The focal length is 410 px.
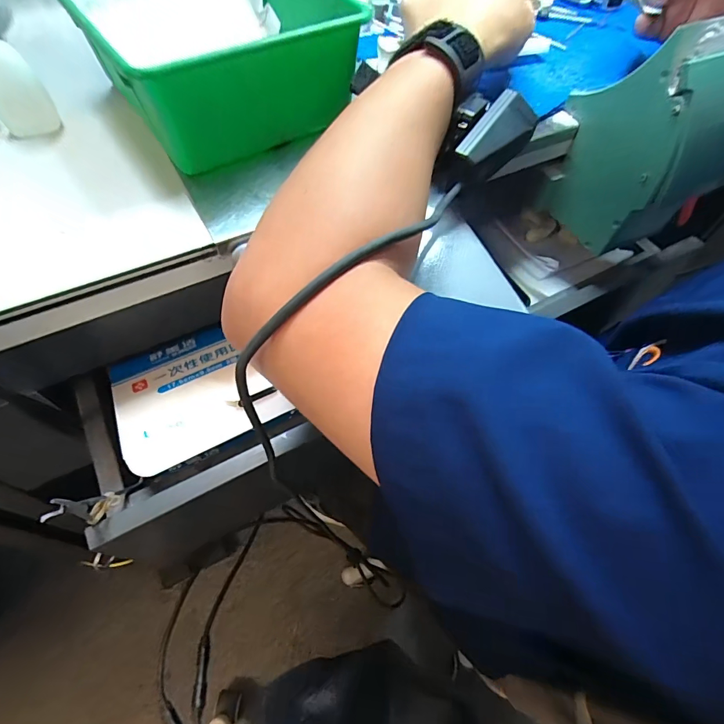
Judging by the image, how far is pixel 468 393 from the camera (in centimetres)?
13.8

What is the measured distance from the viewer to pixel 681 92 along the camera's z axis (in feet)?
0.89

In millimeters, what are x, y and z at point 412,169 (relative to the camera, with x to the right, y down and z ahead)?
(26, -97, 215)

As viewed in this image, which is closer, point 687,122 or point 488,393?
point 488,393

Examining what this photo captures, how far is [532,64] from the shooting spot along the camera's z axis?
38.2 cm

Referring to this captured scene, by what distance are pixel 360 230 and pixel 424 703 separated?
0.47 m

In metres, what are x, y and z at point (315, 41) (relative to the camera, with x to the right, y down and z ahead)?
(-0.028, -0.186, 0.250)

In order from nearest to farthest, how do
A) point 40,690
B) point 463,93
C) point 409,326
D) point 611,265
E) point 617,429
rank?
point 617,429
point 409,326
point 463,93
point 611,265
point 40,690

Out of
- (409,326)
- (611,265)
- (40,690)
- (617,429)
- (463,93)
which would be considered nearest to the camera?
(617,429)

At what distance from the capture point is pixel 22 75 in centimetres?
27.8

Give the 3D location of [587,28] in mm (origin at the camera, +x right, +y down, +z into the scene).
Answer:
(226, -331, 429)

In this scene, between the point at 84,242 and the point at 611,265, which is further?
the point at 611,265

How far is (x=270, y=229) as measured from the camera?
0.20 metres

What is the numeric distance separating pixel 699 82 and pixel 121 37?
0.41 metres

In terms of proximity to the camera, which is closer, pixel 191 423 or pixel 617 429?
pixel 617 429

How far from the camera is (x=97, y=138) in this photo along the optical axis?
0.962 feet

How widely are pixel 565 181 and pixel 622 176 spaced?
0.05m

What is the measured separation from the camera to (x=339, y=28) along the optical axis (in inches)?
10.03

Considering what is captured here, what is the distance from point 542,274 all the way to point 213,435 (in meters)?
0.35

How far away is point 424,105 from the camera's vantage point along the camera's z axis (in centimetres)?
24.0

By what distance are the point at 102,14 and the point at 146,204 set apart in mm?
166

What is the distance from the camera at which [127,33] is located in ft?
1.06

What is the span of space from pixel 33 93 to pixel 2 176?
0.06 meters
